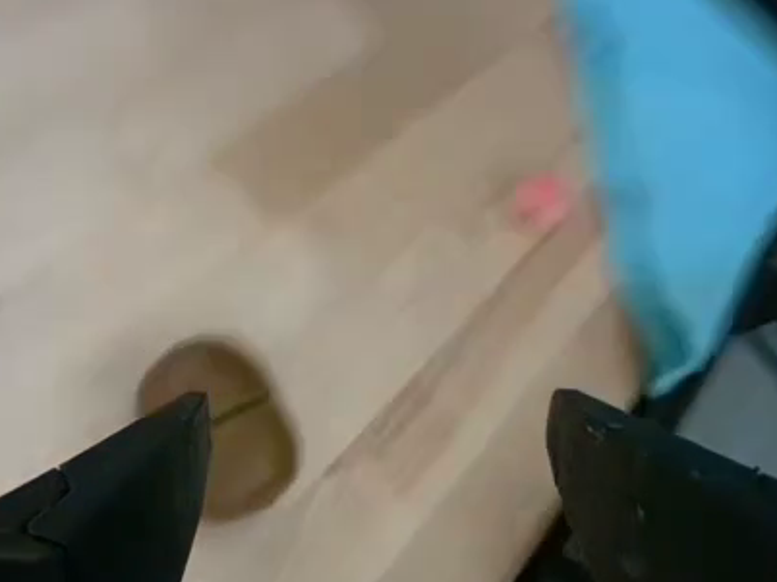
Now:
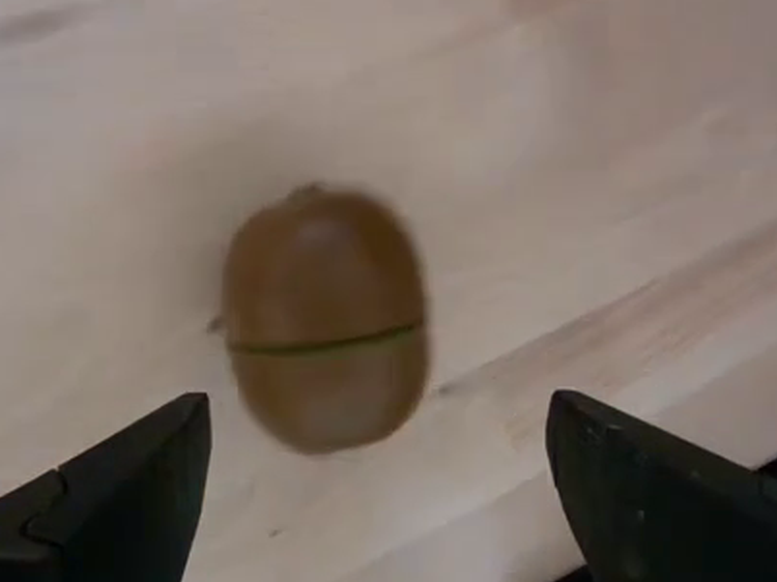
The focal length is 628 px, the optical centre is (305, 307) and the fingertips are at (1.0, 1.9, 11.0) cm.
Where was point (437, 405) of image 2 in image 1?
[335, 476]
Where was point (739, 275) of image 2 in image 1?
[490, 331]
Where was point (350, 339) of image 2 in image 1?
[219, 417]
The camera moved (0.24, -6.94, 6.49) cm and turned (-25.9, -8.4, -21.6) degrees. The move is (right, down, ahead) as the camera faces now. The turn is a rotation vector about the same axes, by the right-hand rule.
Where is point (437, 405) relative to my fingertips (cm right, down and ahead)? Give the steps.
Match in image 1: (335, 476)
Lens distortion: small
Without the rotation = (335, 476) rotated by (25.9, 8.4, 21.6) degrees = (416, 210)
Parallax in y = 210 - 405 = -195 px
Pixels from centre = 210 - 307 = -97 px
Depth = (focal length × move down - pixels from centre × move ahead) / parallax = (628 × (-6.94) - (-97) × 6.49) / (-195) = (-4358.32 - (-629.53)) / (-195) = -3728.79 / (-195) = 19.1 cm
Right of the camera = (x - centre x) × depth / focal length = (437 - 305) × 19.1 / 628 = 4.0 cm
Down from the camera = (y - centre y) × depth / focal length = (405 - 307) × 19.1 / 628 = 3.0 cm
Offset = (right, down, depth) - fingertips = (4.0, 3.0, 19.1) - (1.0, 1.9, 11.0) = (3.0, 1.1, 8.1) cm
Between the fingers? no
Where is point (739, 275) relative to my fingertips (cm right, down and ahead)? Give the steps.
Match in image 1: (490, 331)
Lens distortion: small
Without the rotation = (490, 331) rotated by (25.9, 8.4, 21.6) degrees = (643, 129)
Parallax in y = 129 - 275 = -146 px
Pixels from centre = 129 - 307 = -178 px
Depth = (focal length × move down - pixels from centre × move ahead) / parallax = (628 × (-6.94) - (-178) × 6.49) / (-146) = (-4358.32 - (-1155.22)) / (-146) = -3203.1 / (-146) = 21.9 cm
Right of the camera ≈ 15.3 cm
Down from the camera ≈ -1.1 cm
Offset = (right, down, depth) - fingertips = (15.3, -1.1, 21.9) - (1.0, 1.9, 11.0) = (14.3, -3.0, 10.9) cm
Between the fingers? no
